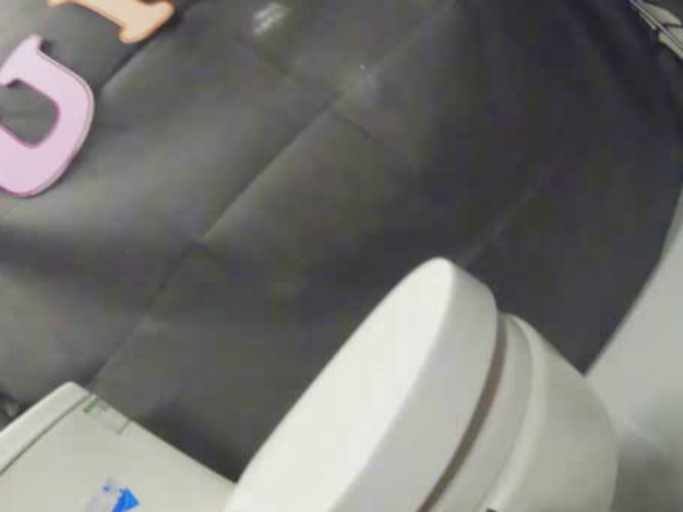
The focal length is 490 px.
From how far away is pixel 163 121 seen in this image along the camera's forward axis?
0.747m

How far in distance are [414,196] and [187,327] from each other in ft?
1.396

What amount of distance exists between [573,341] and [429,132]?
466 millimetres

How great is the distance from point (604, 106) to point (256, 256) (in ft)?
2.234

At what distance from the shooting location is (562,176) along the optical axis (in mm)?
759

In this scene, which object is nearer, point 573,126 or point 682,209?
point 573,126

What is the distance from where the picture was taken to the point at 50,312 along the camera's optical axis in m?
0.739

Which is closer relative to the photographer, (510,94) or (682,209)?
(510,94)

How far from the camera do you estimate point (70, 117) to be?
73.8 cm

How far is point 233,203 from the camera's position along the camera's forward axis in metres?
0.744

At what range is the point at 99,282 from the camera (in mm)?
744

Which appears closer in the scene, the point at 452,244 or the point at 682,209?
the point at 452,244

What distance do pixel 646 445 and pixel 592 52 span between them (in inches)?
30.89

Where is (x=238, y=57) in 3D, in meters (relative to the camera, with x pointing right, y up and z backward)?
(-0.173, 0.388, -0.750)

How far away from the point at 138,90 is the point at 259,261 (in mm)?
408

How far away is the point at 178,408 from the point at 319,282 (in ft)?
1.095

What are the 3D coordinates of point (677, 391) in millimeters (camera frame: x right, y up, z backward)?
(469, -197, -541)

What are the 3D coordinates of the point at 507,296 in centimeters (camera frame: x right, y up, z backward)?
(26.6, -6.9, -75.4)

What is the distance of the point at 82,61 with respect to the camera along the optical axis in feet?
2.389

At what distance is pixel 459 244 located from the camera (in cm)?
75.1

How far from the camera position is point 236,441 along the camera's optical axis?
74.3 cm
